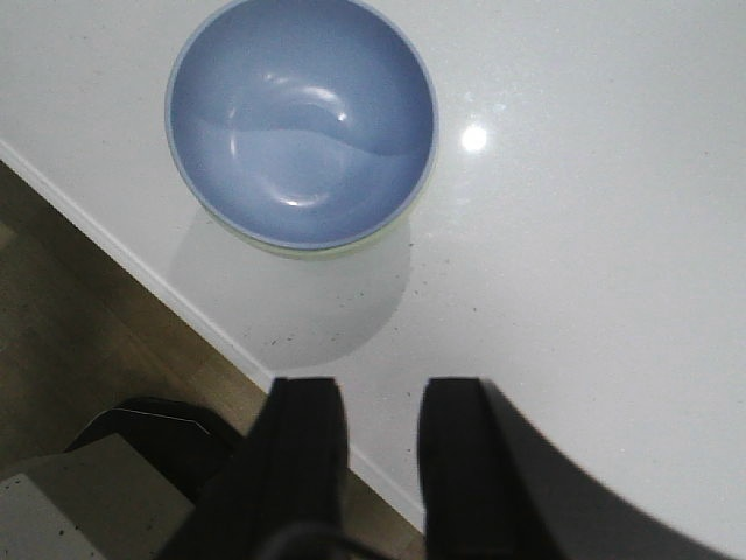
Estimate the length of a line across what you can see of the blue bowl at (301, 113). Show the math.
True span ≈ 13.4 cm
Opposite edges: (167, 124), (434, 124)
Span in pixels = 434 - 167 = 267 px
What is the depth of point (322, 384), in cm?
11.1
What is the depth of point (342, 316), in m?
0.33
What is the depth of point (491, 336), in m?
0.33
